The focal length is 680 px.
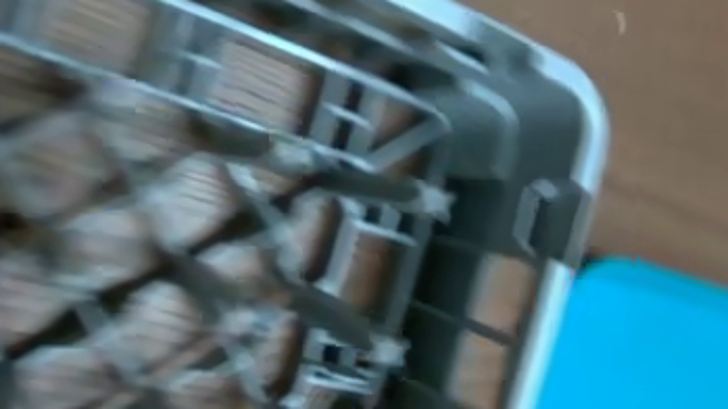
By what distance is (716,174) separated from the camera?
0.432m

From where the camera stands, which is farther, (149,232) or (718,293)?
(718,293)

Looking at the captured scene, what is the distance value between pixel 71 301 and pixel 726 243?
39.6cm

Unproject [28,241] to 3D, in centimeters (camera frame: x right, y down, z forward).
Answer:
(-12.2, 1.3, 24.8)

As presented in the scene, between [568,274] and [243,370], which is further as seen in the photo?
[243,370]

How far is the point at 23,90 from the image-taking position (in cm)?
24.2

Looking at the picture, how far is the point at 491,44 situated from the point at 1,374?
0.693 feet

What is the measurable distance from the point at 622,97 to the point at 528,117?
0.499ft

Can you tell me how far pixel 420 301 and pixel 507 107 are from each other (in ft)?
0.314

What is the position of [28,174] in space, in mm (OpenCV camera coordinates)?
(-121, -11, 246)

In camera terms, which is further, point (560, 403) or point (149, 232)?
point (560, 403)

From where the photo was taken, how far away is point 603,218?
39.2 cm

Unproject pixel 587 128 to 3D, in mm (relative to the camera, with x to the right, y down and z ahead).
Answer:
(81, -28, 245)

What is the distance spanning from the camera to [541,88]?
9.70 inches

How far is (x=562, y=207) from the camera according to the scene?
0.250 metres

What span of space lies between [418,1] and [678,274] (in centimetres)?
29.5

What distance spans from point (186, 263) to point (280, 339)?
0.055m

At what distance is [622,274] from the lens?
387mm

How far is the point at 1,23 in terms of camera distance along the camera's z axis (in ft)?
0.768

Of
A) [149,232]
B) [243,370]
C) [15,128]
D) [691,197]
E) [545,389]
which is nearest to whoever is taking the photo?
[15,128]

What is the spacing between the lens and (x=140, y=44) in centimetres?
25.6

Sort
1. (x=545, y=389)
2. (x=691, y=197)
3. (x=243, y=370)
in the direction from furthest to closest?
(x=691, y=197)
(x=545, y=389)
(x=243, y=370)

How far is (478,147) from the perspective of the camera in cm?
29.3
